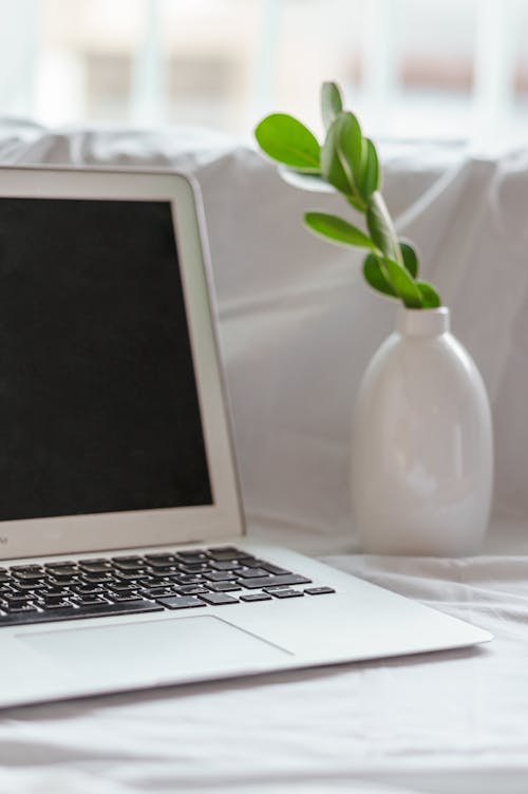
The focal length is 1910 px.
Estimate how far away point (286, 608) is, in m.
0.936
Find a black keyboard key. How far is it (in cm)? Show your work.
Location: (275, 581)
Edges: (240, 583), (310, 580)
Apparent span = √((310 - 240)² + (583 - 580)²) = 70 px
True span ≈ 3.6 cm
Depth = focal length × true span / apparent span = 1910 × 3.6 / 70 = 98.2 cm
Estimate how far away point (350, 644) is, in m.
0.883
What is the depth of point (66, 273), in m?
1.084
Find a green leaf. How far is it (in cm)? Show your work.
Location: (335, 162)
Edges: (330, 126), (341, 192)
Apparent span = √((341 - 330)² + (192 - 126)²) = 67 px
True span ≈ 3.7 cm
Depth = focal length × true span / apparent span = 1910 × 3.7 / 67 = 105.5 cm
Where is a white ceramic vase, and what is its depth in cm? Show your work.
Location: (421, 445)
Edges: (421, 309), (421, 552)
Apparent span = 552 - 309 = 243 px
True span ≈ 13.7 cm
Depth = focal length × true span / apparent span = 1910 × 13.7 / 243 = 107.7 cm
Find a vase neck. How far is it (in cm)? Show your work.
Location: (422, 321)
Edges: (396, 322), (448, 320)
Apparent span = √((448 - 396)² + (322 - 320)²) = 52 px
True span ≈ 2.9 cm
Depth = focal length × true span / apparent span = 1910 × 2.9 / 52 = 106.5 cm
